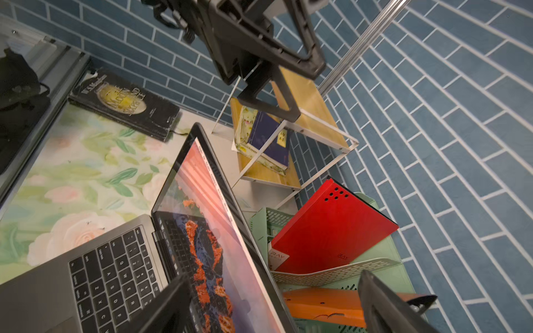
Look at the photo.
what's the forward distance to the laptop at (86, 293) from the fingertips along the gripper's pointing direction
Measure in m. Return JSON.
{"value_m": 0.11}
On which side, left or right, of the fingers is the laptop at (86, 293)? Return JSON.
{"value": "left"}
